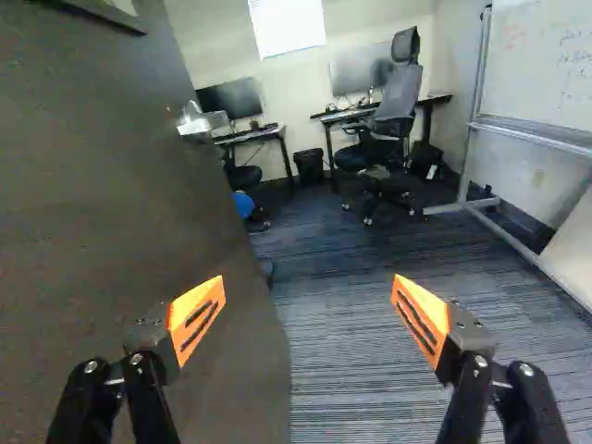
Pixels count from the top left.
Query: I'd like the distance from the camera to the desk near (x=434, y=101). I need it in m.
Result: 2.11
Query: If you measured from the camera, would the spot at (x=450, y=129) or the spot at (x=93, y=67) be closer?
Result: spot at (x=93, y=67)
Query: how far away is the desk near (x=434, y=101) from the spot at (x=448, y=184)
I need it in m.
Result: 0.81
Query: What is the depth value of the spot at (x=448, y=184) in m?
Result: 2.16
